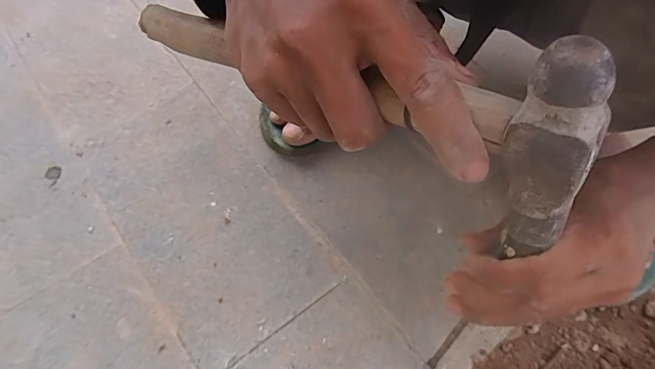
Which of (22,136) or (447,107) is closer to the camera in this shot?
(447,107)

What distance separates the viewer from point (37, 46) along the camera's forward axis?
0.578m

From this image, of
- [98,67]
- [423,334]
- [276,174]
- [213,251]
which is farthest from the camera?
[98,67]

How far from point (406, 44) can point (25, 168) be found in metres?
0.471

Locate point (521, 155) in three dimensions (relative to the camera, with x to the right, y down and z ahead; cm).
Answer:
(7.3, -1.1, 16.8)

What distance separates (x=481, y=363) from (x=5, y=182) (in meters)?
0.498

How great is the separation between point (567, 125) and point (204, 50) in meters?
0.202

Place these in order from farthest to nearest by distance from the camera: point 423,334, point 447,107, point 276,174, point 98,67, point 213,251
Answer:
point 98,67 > point 276,174 > point 213,251 > point 423,334 > point 447,107

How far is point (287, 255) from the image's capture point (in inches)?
17.12

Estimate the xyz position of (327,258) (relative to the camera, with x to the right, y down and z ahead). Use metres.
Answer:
(0.000, 0.071, 0.433)

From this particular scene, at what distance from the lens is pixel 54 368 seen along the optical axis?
0.382 meters

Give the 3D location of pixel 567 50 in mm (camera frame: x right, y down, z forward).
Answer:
(76, -42, 140)

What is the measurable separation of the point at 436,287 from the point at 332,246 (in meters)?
0.105

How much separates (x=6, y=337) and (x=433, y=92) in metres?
0.418

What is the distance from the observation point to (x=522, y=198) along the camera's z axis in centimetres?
18.5

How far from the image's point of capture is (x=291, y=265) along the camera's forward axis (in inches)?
16.93

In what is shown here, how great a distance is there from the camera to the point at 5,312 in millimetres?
406

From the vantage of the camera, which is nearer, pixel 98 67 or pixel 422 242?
pixel 422 242

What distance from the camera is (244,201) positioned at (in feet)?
1.525

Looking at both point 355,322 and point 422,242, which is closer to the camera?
point 355,322

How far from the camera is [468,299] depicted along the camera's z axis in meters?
0.248

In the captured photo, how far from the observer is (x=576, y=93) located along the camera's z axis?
14.1 centimetres

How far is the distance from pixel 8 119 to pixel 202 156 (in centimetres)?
22.7
